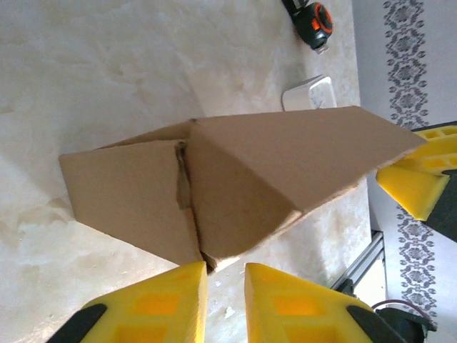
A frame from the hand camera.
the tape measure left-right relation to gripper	right
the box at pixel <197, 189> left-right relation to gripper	left
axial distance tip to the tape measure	38.0 centimeters
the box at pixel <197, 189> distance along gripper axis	2.1 centimeters
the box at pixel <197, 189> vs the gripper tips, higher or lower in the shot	higher
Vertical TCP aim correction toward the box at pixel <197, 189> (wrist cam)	up
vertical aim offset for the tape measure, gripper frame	9.5 centimeters up
